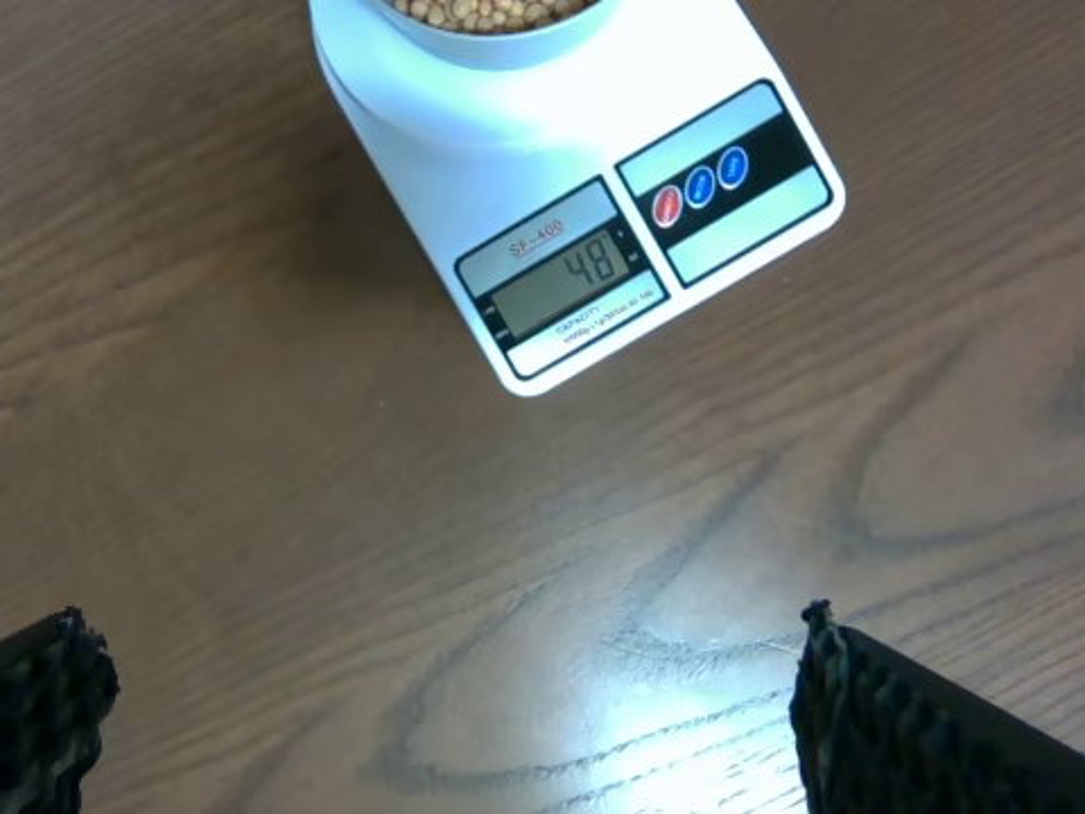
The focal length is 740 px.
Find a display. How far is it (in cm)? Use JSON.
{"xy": [584, 270], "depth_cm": 28.5}
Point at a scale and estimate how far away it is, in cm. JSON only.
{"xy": [595, 148], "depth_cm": 28.2}
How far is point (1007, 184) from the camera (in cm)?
28.7
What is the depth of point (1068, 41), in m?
0.287
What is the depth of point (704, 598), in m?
0.292
